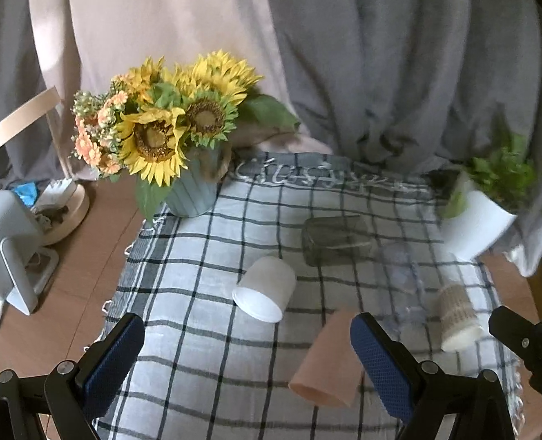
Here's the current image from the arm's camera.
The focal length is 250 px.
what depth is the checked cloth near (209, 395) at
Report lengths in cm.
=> about 23.7 cm
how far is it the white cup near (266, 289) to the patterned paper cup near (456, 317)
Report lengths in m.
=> about 0.276 m
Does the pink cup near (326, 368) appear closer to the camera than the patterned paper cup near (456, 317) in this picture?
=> yep
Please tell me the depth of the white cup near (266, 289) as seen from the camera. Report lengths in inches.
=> about 11.0 in
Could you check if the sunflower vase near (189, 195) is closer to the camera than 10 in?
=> nope
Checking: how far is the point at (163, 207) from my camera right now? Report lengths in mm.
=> about 459 mm
